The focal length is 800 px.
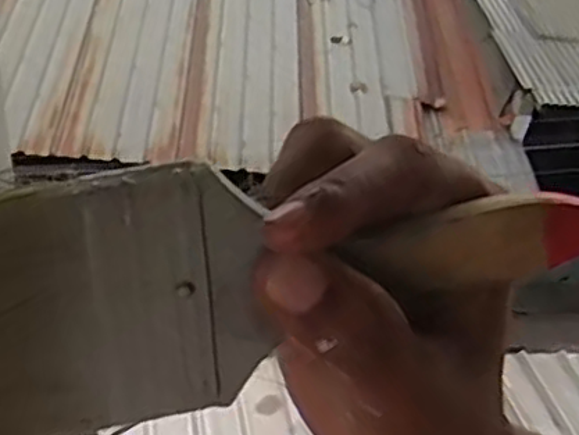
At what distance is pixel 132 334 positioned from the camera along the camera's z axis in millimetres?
178

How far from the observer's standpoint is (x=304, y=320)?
0.18 metres

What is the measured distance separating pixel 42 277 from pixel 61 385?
1.03 inches

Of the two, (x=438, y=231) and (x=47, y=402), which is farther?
(x=438, y=231)

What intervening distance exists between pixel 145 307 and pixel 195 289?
0.01 meters

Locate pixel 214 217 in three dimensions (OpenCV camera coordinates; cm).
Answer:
(-1.7, 0.0, 17.8)

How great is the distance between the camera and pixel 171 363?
0.599 feet

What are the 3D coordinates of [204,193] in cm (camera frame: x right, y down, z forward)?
(-1.9, -0.5, 17.7)

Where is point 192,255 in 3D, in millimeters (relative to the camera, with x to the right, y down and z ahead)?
(-22, 8, 178)

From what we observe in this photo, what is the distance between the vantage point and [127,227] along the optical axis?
0.17 m

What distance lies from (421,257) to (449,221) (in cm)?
1.1

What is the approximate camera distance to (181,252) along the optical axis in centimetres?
17.7

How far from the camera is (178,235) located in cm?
17.6

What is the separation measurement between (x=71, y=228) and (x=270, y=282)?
4.5cm

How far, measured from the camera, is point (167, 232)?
175 millimetres

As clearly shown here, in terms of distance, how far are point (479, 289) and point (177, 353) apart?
0.08 meters

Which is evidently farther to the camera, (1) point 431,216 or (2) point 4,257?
(1) point 431,216

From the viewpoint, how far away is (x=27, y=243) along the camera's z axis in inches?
6.45

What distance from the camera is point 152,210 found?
0.566ft

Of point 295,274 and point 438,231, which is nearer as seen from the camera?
point 295,274
